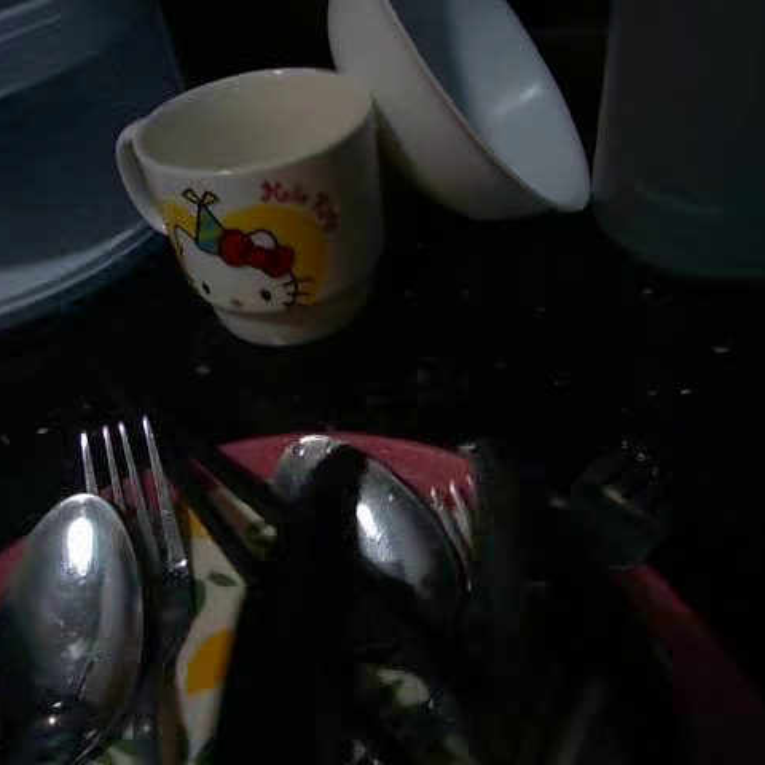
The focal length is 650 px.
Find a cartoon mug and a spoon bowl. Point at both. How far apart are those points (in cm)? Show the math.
Cartoon mug: at (263, 200), depth ≈ 21.1 cm
Spoon bowl: at (397, 533), depth ≈ 15.6 cm
Difference across the image ≈ 10.4 cm
Depth difference = 21.1 − 15.6 = 5.5 cm
Straight-line distance = √(difference across the image² + depth difference²) = √(10.4² + 5.5²) = 11.8 cm
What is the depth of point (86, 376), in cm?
26.9
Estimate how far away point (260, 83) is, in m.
0.269
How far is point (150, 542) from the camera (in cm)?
18.6
